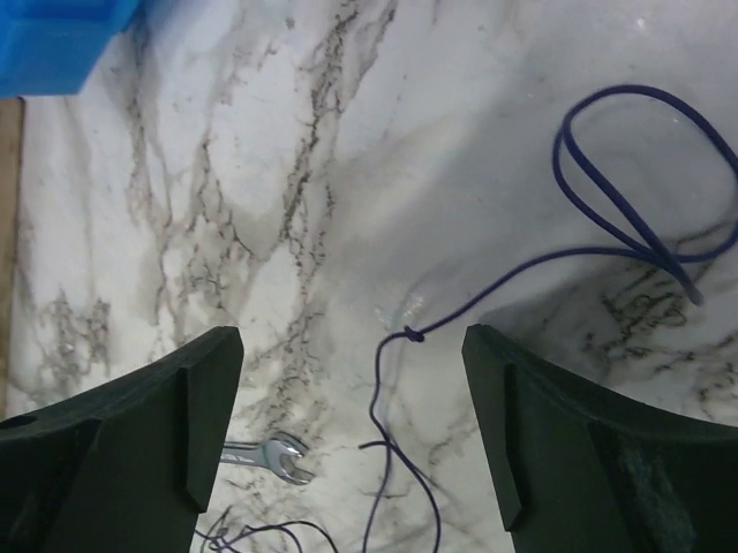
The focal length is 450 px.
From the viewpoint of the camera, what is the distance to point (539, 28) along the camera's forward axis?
0.367 ft

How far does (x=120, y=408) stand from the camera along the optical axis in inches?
3.22

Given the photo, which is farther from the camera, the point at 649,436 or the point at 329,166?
the point at 329,166

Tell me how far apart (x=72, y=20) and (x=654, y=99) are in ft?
0.56

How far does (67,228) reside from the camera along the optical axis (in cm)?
27.3

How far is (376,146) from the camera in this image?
147 millimetres

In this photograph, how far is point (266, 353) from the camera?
21.4 centimetres

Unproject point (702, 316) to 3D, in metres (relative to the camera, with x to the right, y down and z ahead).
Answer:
(0.085, 0.010, 0.116)

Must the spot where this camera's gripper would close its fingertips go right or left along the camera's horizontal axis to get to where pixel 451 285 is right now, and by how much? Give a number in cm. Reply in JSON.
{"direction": "right", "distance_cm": 3.2}

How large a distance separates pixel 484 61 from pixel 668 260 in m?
0.07

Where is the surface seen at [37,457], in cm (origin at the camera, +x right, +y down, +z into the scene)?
(-4.5, 2.4, 6.1)

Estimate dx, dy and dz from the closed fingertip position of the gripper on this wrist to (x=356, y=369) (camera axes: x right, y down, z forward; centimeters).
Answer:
(0.0, 1.8, 3.8)

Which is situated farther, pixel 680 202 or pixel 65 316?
pixel 65 316

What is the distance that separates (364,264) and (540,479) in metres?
0.10

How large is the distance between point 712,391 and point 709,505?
89mm

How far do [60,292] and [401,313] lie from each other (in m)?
0.27

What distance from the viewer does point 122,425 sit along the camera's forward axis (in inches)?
3.17

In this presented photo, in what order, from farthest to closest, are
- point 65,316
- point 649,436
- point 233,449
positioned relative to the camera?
point 65,316
point 233,449
point 649,436

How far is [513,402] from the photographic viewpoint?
11.0 cm

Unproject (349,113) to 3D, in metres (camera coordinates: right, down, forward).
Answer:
(-0.007, -0.054, 0.147)

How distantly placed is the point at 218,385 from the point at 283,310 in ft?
0.23

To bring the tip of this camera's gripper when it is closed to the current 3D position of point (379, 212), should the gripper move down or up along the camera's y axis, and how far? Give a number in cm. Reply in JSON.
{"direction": "up", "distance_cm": 4.2}

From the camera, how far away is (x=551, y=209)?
0.13m

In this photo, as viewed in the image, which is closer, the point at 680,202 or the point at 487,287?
the point at 680,202

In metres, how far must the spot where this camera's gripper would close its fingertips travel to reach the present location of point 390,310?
0.02

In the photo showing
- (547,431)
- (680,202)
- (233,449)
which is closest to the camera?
(547,431)

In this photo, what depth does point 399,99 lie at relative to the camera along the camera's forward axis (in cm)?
13.7
